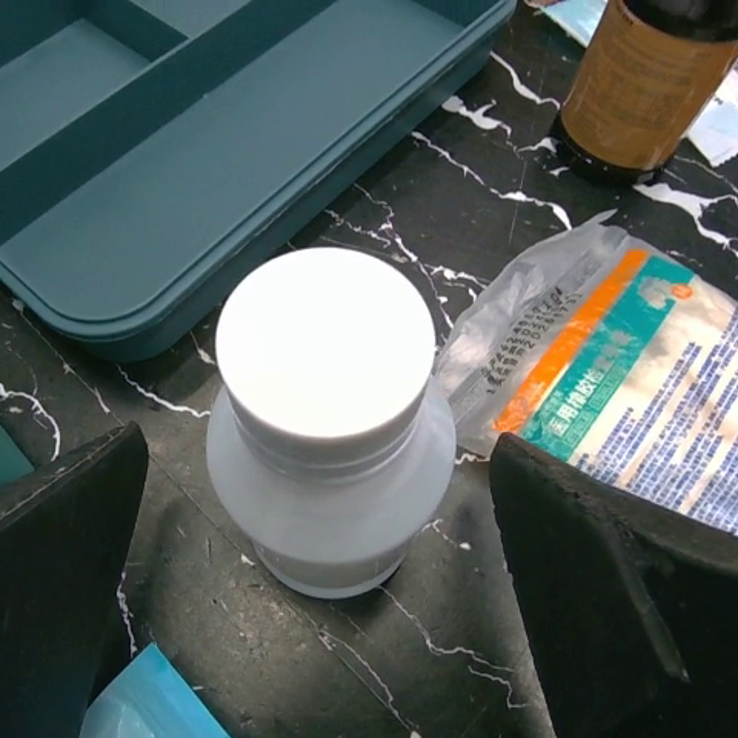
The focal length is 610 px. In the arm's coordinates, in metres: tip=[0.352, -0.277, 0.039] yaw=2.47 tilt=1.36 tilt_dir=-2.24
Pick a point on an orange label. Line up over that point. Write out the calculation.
Orange label: at (644, 83)
Going straight down, the gripper lands at: (313, 449)
Offset right in the picture ~ 0.100 m
Offset up in the picture ~ 0.113 m
Picture right, in the arm's axes = (cos(yaw), sin(yaw)) = (cos(2.47), sin(2.47)) = (-0.783, 0.622)
Picture up, in the arm's axes = (-sin(yaw), cos(yaw)) = (-0.622, -0.783)
Move = offset right * picture right + offset up * picture up = 0.100 * (-0.783, 0.622) + 0.113 * (-0.622, -0.783) = (-0.149, -0.026) m
Target = tip + move = (0.352, -0.277) + (-0.149, -0.026) = (0.203, -0.303) m
Distance to move = sqrt((-0.149)**2 + (-0.026)**2) = 0.151 m
Already lined up (within 0.02 m)? 0.151 >= 0.02, so no
